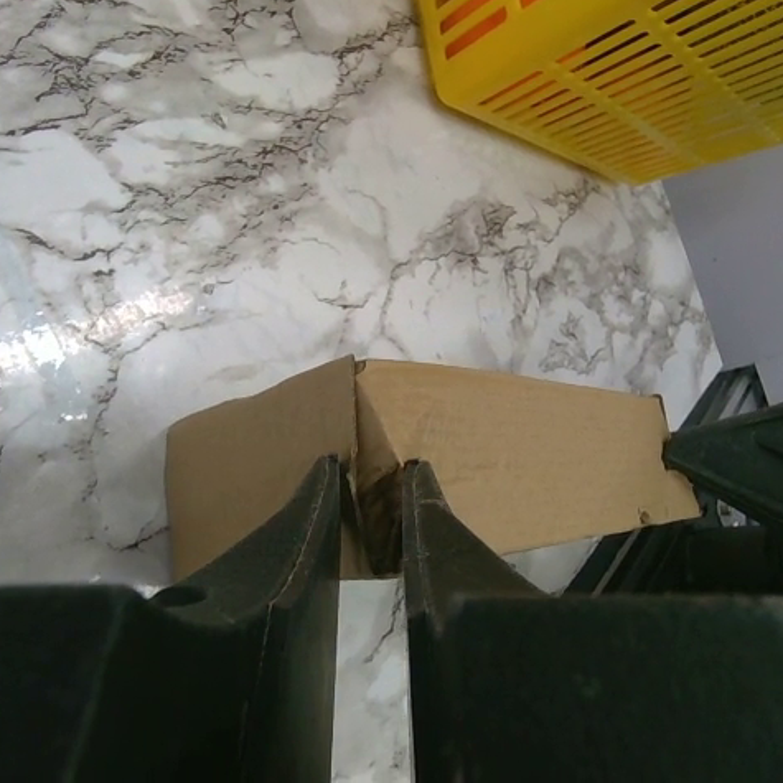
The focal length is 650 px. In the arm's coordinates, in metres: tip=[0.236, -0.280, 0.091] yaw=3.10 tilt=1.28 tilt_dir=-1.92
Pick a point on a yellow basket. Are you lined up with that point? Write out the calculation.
Yellow basket: pixel (645, 86)
Where the gripper would land if lowered vertically: (374, 476)
Offset right in the image: about 0.199 m
Offset up in the image: about 0.232 m
Image right, in the arm's axes = (cos(yaw), sin(yaw)) = (cos(3.10), sin(3.10)) = (-0.999, 0.042)
Image up, in the arm's axes = (-sin(yaw), cos(yaw)) = (-0.042, -0.999)
Move = offset right * image right + offset up * image up = 0.199 * (-0.999, 0.042) + 0.232 * (-0.042, -0.999) = (-0.209, -0.223) m
Goal = tip + move = (0.236, -0.280) + (-0.209, -0.223) = (0.027, -0.503) m
Length of the move = sqrt((-0.209)^2 + (-0.223)^2) = 0.306 m
Lined up (within 0.02 m)? 0.306 >= 0.02, so no
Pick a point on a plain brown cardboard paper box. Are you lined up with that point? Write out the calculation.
Plain brown cardboard paper box: pixel (541, 462)
Where the gripper would land if lowered vertically: (374, 476)
Offset right in the image: about 0.066 m
Offset up in the image: about 0.011 m
Image right, in the arm's axes = (cos(yaw), sin(yaw)) = (cos(3.10), sin(3.10)) = (-0.999, 0.042)
Image up, in the arm's axes = (-sin(yaw), cos(yaw)) = (-0.042, -0.999)
Move = offset right * image right + offset up * image up = 0.066 * (-0.999, 0.042) + 0.011 * (-0.042, -0.999) = (-0.066, -0.008) m
Goal = tip + move = (0.236, -0.280) + (-0.066, -0.008) = (0.170, -0.288) m
Length of the move = sqrt((-0.066)^2 + (-0.008)^2) = 0.066 m
Lined up (within 0.02 m)? 0.066 >= 0.02, so no
